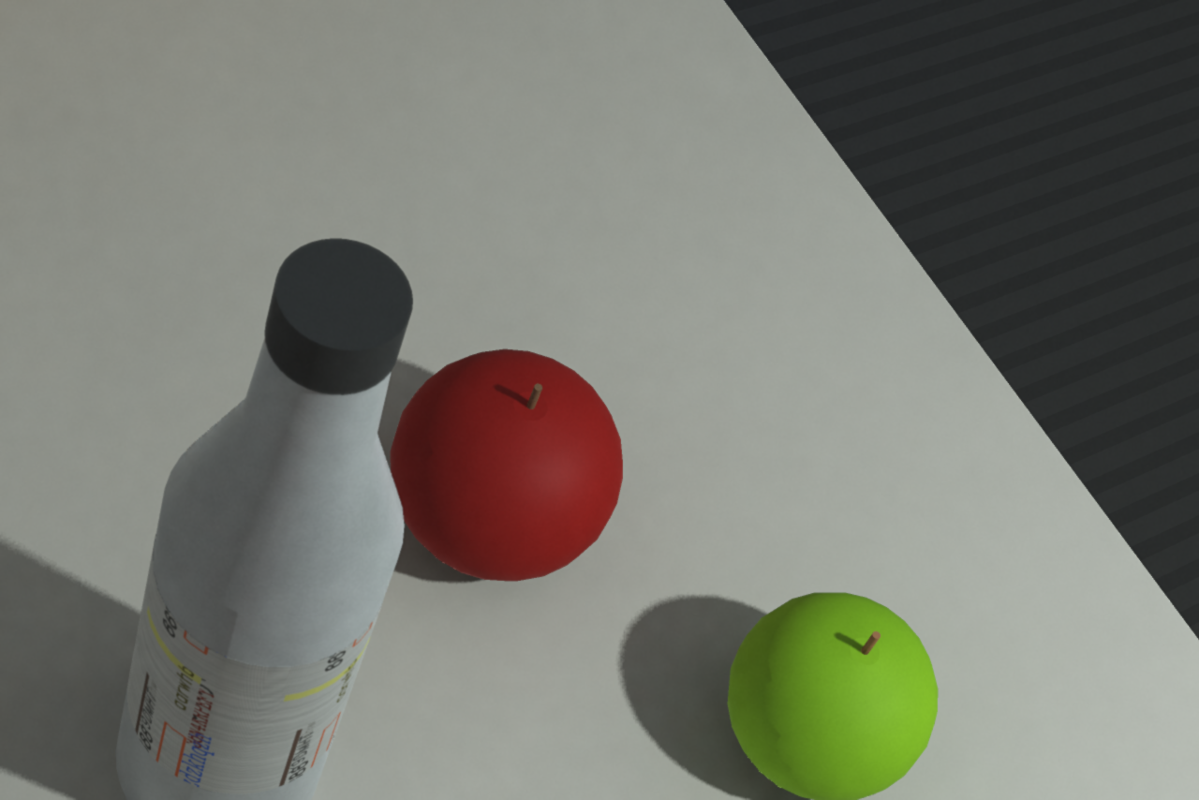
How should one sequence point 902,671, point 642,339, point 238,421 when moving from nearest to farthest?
point 238,421 → point 902,671 → point 642,339

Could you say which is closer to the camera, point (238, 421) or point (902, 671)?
point (238, 421)

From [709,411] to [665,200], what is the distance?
0.093 metres

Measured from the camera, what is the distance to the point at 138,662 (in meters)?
0.619

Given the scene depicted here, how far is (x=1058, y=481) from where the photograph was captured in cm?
82.3

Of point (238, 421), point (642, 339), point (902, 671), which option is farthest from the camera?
point (642, 339)

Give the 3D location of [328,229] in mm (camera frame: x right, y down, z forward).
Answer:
(-94, -59, 805)

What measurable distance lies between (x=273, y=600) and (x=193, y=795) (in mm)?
111

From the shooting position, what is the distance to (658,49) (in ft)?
2.933

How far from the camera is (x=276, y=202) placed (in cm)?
80.5

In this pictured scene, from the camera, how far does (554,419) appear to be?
700mm

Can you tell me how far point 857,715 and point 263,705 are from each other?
18.5 centimetres

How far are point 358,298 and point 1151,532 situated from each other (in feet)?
4.801

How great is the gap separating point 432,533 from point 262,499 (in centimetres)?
17.2

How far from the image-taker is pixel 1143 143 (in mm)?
2126

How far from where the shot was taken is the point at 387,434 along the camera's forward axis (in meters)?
0.763

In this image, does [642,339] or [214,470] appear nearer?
[214,470]

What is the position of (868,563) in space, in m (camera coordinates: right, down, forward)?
(0.091, 0.055, 0.782)

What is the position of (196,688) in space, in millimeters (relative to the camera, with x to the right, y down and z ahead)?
(-103, 74, 593)

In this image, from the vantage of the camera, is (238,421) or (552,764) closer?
(238,421)

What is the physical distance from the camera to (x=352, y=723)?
0.701m

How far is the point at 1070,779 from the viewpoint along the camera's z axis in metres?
0.754

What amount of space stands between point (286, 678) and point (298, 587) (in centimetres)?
4.0
